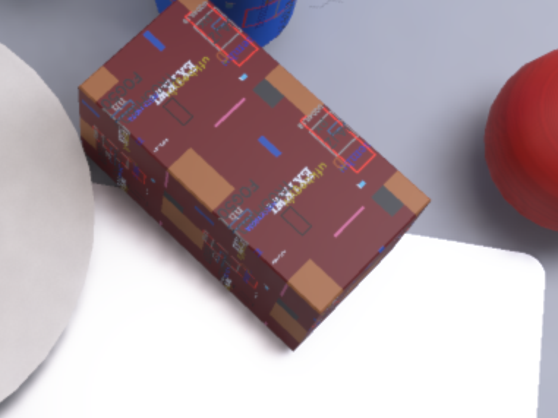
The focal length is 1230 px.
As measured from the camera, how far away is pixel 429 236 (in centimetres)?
54.8

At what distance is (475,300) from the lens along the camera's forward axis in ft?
1.774

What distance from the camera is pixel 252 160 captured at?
47.2 cm

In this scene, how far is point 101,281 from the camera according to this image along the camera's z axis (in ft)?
1.709

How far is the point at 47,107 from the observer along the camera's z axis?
0.522m

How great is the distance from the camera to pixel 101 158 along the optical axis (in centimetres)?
52.3
